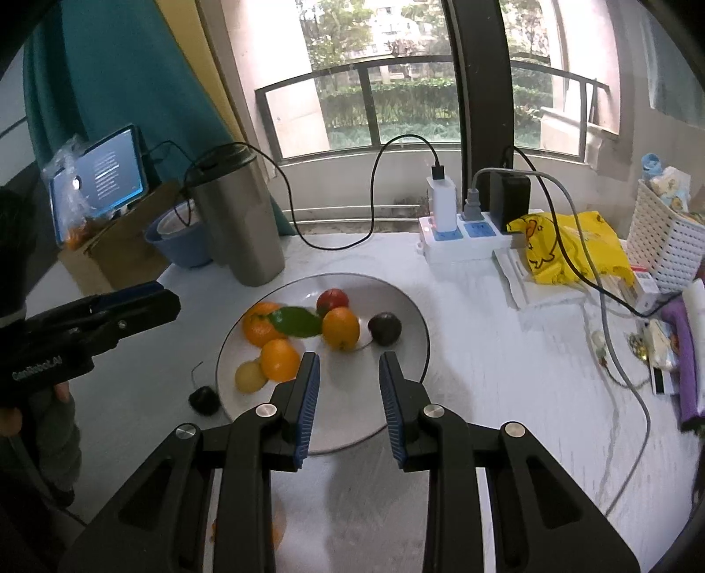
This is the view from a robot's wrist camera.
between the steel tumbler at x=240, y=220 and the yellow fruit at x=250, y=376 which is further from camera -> the steel tumbler
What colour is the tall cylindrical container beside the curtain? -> It is a silvery grey colour.
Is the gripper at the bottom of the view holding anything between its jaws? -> No, there is nothing gripped between its two jaws.
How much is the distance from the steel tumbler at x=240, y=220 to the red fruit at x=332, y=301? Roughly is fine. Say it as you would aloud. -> one hundred thirty-seven millimetres
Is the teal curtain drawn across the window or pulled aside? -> The curtain is pulled aside to the left.
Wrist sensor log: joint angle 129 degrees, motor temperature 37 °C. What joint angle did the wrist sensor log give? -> The joint angle was 129 degrees.
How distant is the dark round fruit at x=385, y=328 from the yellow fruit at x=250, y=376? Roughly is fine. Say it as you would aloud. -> one hundred fifteen millimetres
